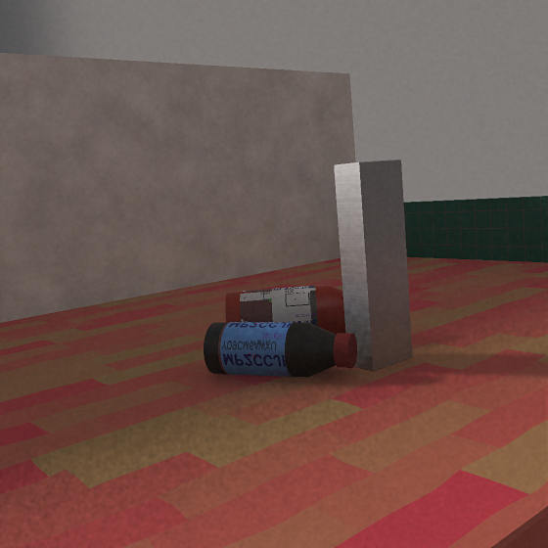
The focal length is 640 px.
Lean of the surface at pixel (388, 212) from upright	0 deg
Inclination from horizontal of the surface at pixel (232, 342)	63 deg
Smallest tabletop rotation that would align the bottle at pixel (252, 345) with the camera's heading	67 deg
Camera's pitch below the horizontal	8 deg
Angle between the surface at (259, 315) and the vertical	18 deg
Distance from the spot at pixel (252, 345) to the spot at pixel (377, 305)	116mm
